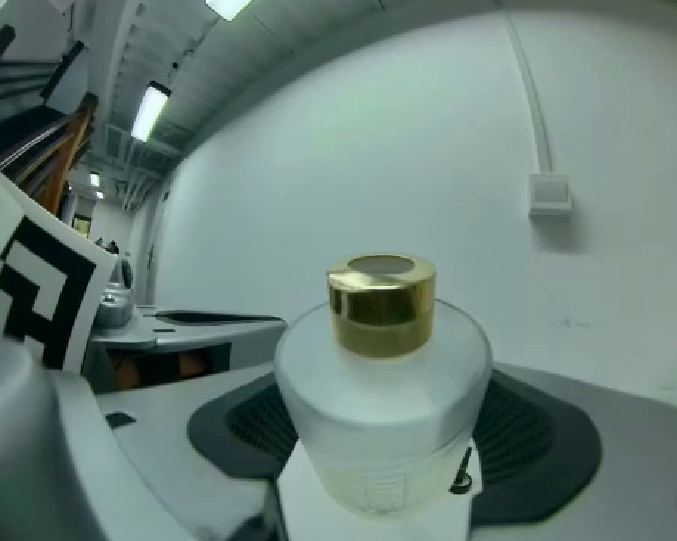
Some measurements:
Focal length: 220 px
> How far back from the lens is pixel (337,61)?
32.6 inches
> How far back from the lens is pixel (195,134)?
89.5 inches
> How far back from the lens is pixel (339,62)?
31.9 inches
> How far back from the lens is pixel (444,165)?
18.9 inches
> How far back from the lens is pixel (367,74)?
27.1 inches
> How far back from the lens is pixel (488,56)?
15.7 inches
